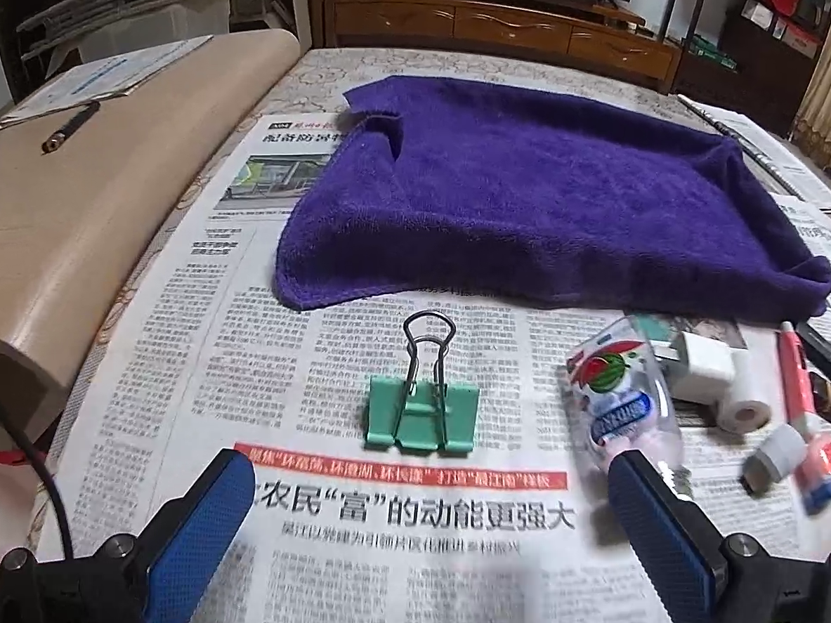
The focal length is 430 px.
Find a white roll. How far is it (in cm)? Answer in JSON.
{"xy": [741, 409], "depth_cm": 16.3}
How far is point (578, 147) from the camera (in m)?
0.33
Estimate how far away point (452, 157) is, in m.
0.29
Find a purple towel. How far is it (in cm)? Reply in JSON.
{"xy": [472, 187], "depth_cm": 27.1}
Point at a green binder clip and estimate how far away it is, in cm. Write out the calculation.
Location: (421, 415)
Endpoints: (370, 377), (474, 385)
Apparent span = √((474 − 370)² + (385 − 377)²) = 104 px
True span ≈ 3.9 cm
Distance = focal length × true span / apparent span = 430 × 3.9 / 104 = 16.1 cm
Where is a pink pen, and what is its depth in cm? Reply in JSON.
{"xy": [792, 362], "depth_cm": 19.4}
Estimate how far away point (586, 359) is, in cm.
17.4
